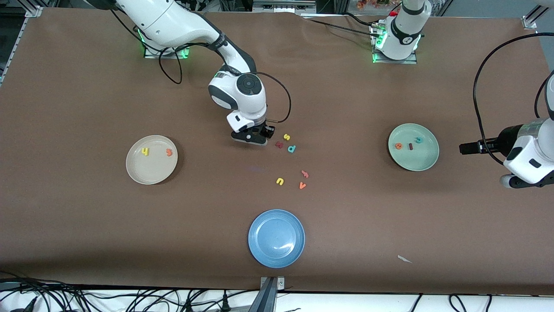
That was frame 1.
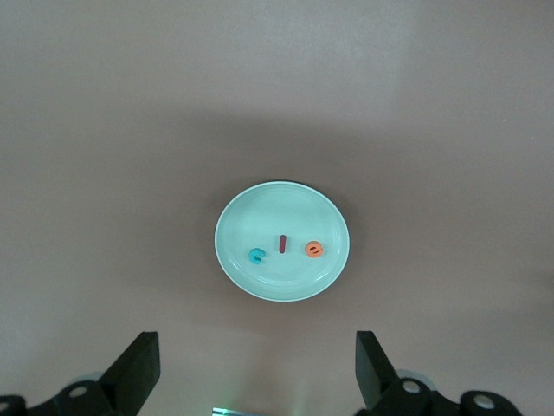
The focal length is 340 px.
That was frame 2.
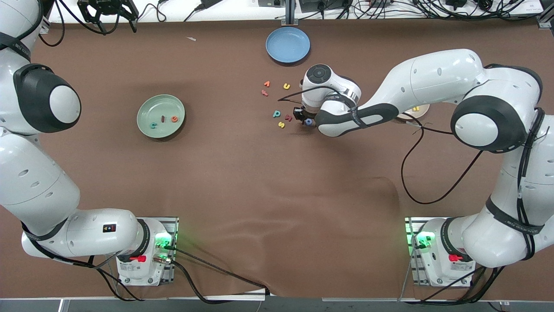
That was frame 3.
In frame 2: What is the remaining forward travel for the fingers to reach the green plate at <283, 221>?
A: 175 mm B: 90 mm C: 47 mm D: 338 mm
D: 338 mm
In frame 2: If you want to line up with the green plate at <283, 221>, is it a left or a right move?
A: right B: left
A: right
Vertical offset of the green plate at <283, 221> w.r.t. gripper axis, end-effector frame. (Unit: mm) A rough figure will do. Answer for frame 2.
up by 18 mm
